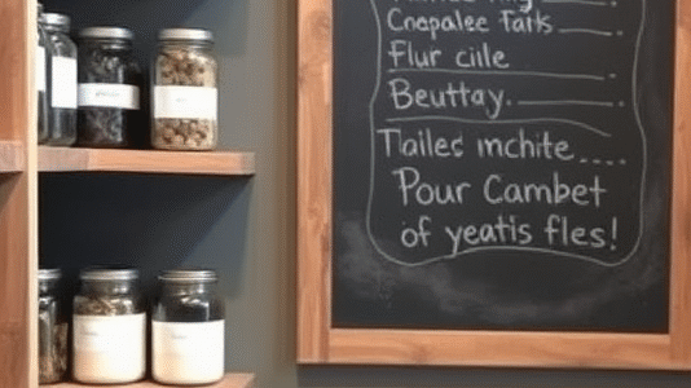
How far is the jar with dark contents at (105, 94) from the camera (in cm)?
251.6
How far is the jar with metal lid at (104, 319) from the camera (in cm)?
252.3
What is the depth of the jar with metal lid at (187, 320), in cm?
254.9
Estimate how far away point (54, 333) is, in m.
2.502
